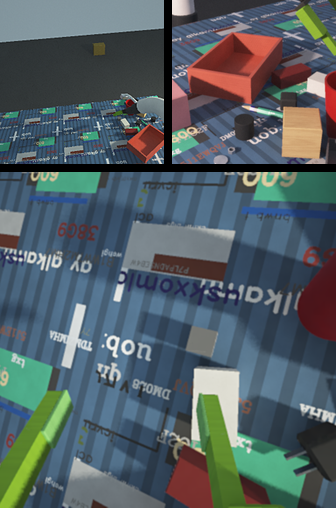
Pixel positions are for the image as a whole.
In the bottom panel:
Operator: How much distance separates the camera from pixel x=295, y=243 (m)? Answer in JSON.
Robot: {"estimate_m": 0.172}
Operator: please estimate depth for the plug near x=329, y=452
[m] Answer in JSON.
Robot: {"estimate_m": 0.138}
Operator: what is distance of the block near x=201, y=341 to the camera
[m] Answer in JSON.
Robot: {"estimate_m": 0.165}
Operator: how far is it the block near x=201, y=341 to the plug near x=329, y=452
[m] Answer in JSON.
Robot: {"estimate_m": 0.117}
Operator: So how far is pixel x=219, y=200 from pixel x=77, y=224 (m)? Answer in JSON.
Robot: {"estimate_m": 0.162}
